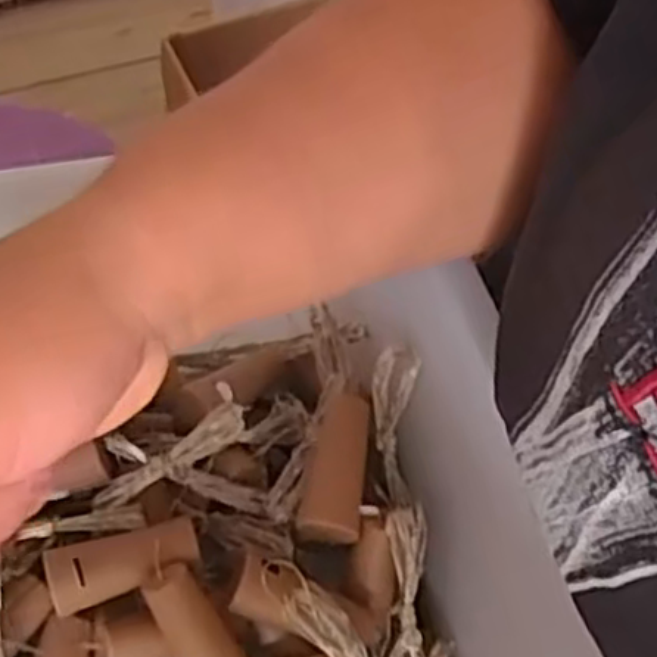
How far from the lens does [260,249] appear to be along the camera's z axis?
0.840 ft

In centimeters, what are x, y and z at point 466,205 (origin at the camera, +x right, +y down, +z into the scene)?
(4.2, -3.8, 29.8)

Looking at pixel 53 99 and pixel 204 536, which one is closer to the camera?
pixel 204 536

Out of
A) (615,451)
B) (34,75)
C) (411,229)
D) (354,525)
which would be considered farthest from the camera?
(34,75)

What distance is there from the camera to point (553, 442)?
24.8cm

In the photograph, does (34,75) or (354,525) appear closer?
(354,525)

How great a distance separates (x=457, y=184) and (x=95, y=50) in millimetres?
991

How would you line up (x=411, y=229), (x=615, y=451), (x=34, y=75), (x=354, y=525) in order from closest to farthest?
(x=615, y=451) → (x=411, y=229) → (x=354, y=525) → (x=34, y=75)

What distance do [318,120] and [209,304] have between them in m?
0.06

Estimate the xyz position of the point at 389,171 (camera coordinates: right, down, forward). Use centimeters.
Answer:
(1.8, -4.6, 27.9)

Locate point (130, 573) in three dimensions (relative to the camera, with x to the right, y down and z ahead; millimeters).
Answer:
(-65, 80, 315)

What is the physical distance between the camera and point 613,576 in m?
0.23

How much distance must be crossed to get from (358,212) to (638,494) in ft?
0.35

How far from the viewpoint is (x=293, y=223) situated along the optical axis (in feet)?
0.86

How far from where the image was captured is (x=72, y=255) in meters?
0.23

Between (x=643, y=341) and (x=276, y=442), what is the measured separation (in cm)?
17.5

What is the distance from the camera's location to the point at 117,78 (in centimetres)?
117.4

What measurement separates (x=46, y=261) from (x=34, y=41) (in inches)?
40.74

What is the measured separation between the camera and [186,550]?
32.2 cm

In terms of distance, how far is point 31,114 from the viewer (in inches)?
30.84

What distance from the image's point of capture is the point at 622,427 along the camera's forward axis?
225 millimetres

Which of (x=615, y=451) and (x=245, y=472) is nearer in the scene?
(x=615, y=451)

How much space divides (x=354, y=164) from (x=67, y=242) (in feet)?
0.28
